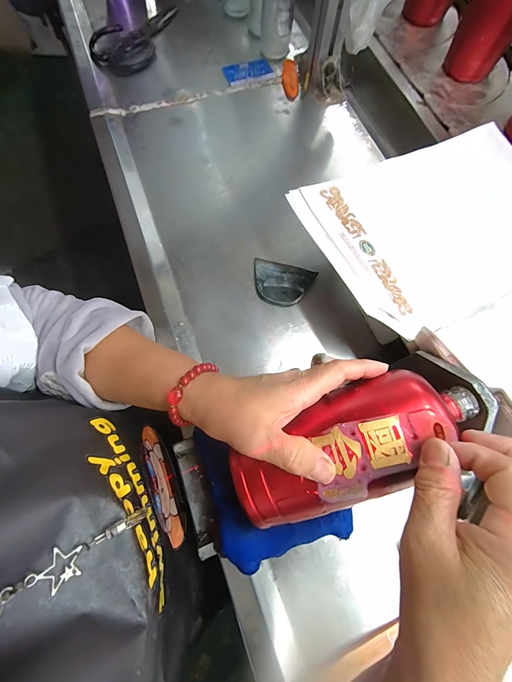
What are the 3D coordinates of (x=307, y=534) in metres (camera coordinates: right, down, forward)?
(0.046, 0.173, 0.258)

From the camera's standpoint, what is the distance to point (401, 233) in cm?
34.7

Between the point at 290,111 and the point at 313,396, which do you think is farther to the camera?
the point at 290,111

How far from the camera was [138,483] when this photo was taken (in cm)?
23.1

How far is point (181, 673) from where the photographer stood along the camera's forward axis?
78.4cm

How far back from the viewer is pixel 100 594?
16.2cm

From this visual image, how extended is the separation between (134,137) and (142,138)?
1.2 centimetres

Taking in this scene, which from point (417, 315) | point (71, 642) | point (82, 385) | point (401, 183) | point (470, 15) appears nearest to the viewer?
point (71, 642)

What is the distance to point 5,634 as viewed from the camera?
0.136 meters

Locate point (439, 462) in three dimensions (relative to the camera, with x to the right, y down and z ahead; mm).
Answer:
(109, 72, 172)

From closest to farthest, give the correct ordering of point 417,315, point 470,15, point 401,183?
point 417,315 < point 401,183 < point 470,15

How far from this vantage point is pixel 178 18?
1.785 feet

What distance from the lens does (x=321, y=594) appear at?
11.14 inches

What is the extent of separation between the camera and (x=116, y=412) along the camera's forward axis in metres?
0.281

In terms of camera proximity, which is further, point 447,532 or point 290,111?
point 290,111

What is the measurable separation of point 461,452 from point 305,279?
261 mm

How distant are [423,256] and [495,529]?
29.1 centimetres

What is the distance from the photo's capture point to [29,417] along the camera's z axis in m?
0.201

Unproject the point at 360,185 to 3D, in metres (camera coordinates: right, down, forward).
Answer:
(0.127, -0.189, 0.350)

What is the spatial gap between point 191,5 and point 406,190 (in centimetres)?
67.1

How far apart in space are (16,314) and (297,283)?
292 millimetres

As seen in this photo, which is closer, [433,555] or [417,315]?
[433,555]

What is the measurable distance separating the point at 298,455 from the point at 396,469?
0.220ft
